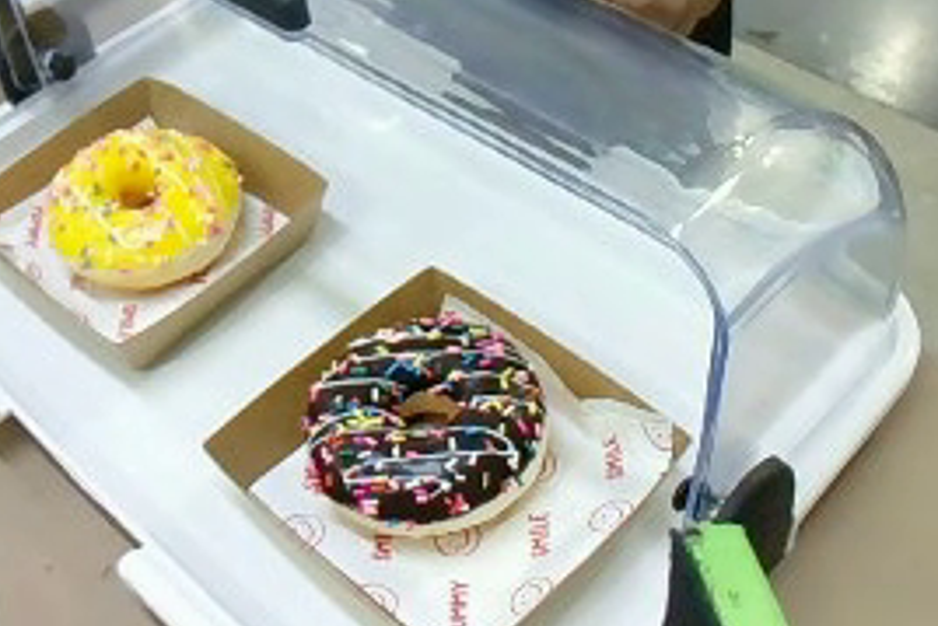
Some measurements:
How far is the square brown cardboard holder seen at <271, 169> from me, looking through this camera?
60.6 cm
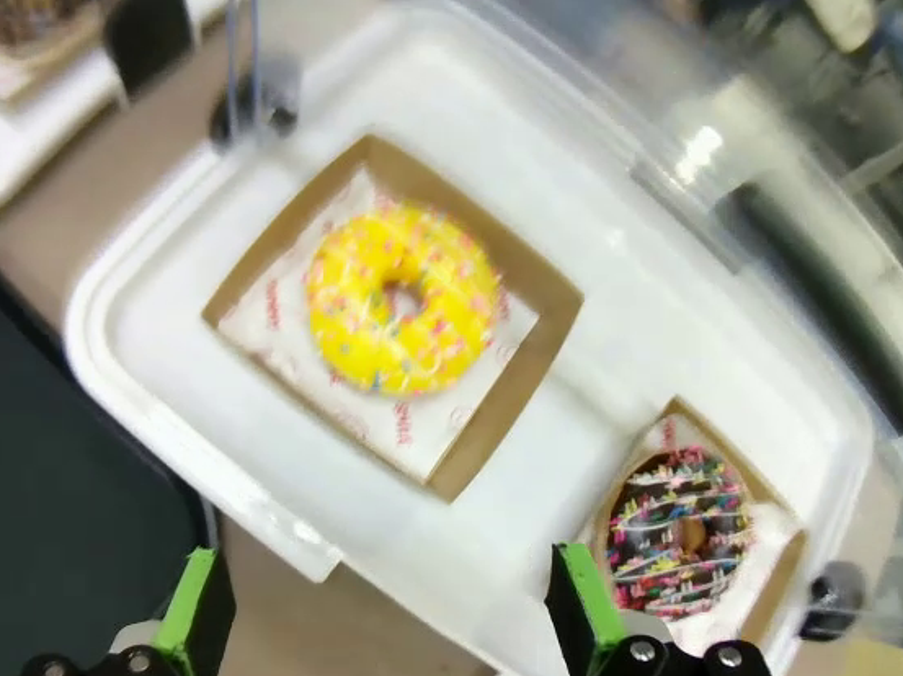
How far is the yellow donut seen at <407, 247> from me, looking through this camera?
27.1 cm
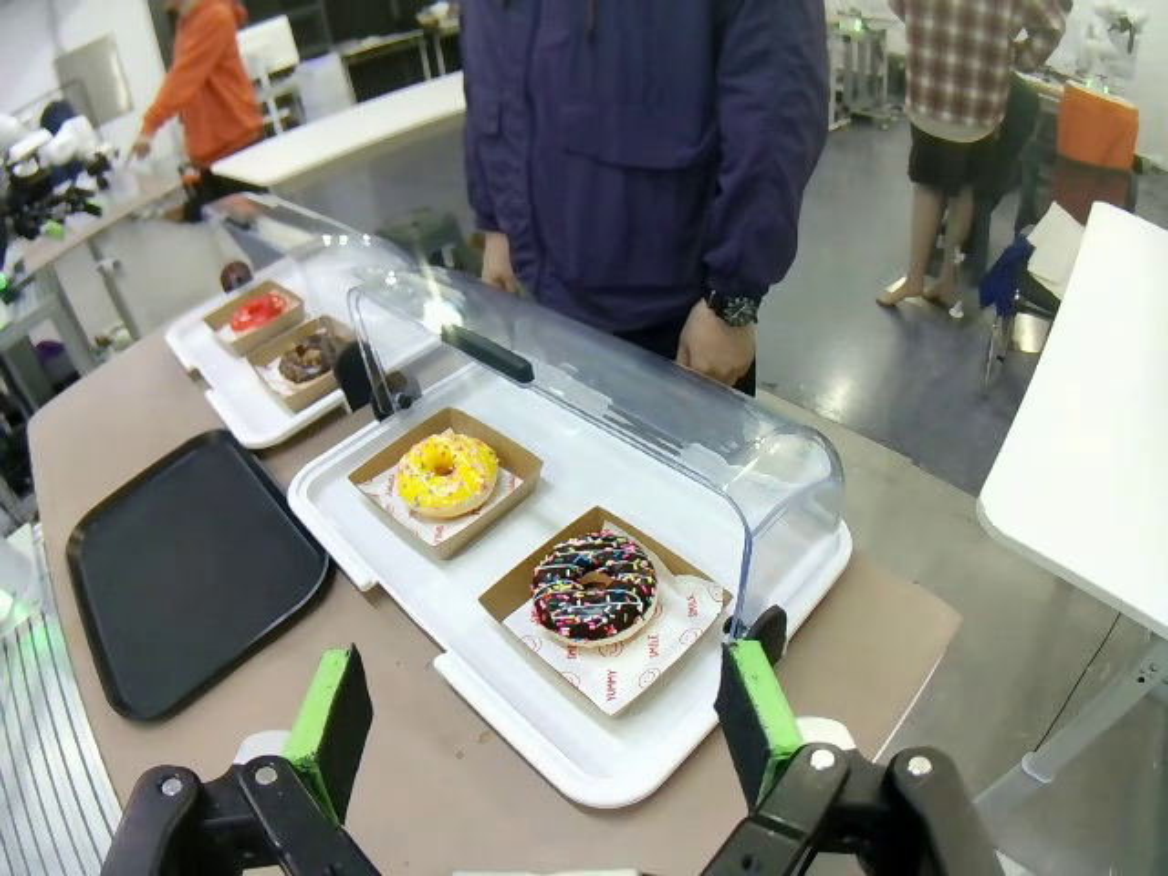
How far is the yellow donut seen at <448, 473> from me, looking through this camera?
60.4 cm
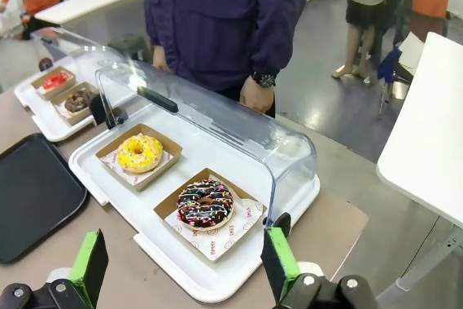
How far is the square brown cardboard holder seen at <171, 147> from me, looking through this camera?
60.3 cm
